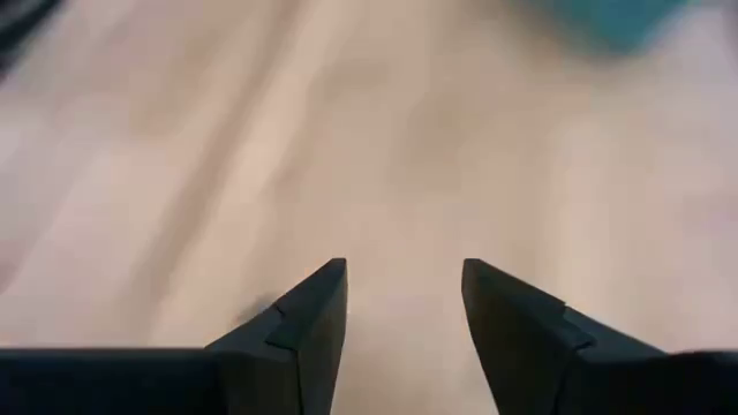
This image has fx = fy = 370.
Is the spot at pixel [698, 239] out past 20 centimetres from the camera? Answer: yes
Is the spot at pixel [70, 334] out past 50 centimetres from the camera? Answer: no
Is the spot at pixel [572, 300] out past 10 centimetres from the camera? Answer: yes
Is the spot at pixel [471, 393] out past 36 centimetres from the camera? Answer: no
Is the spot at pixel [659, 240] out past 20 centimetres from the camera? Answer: yes
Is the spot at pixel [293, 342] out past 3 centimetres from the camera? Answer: yes
